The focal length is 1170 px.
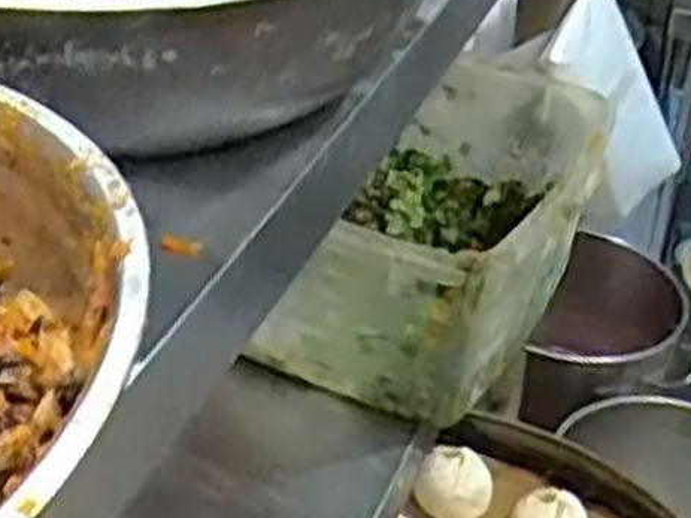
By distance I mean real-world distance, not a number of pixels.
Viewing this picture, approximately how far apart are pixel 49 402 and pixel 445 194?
1.893ft

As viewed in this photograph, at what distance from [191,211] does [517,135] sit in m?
0.448

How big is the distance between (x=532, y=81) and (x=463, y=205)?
0.102 metres

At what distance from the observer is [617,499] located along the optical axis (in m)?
0.937

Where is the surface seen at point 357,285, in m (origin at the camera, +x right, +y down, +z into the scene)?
(0.006, 0.014, 0.644)

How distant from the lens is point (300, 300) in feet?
2.187

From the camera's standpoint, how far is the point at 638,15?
2.348m

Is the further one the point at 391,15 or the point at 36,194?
the point at 391,15

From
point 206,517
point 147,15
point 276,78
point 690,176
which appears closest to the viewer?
point 147,15

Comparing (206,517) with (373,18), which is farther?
(206,517)

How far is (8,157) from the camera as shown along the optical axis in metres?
0.303

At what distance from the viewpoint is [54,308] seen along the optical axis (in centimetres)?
28.9

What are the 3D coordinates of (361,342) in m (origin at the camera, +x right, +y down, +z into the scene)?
(0.009, 0.047, 0.672)

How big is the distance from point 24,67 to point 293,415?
389 millimetres

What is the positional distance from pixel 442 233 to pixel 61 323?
0.551m

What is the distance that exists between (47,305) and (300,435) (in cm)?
40.5

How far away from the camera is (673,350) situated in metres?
1.346

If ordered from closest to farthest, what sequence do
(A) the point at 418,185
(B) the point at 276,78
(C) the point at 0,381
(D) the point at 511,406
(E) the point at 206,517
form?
(C) the point at 0,381
(B) the point at 276,78
(E) the point at 206,517
(A) the point at 418,185
(D) the point at 511,406

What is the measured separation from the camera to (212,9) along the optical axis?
13.20 inches

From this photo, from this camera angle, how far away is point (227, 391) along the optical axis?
2.317 feet

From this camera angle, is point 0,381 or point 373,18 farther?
point 373,18

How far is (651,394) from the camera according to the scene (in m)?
1.324

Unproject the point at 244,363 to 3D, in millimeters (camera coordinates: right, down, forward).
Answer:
(-63, 64, 720)
